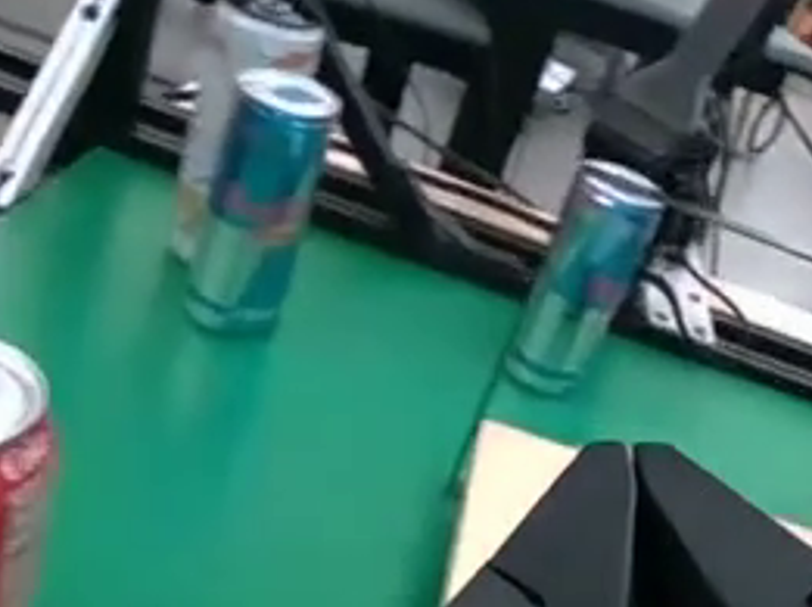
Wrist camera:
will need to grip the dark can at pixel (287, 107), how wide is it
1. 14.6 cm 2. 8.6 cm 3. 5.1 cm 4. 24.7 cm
3

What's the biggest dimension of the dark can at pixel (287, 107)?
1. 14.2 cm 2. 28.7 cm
1

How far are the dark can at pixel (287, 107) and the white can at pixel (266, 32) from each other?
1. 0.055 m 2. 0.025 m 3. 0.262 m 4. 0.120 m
1

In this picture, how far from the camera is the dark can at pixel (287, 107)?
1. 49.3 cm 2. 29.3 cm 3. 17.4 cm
1

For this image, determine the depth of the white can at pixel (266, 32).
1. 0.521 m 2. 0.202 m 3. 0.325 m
1

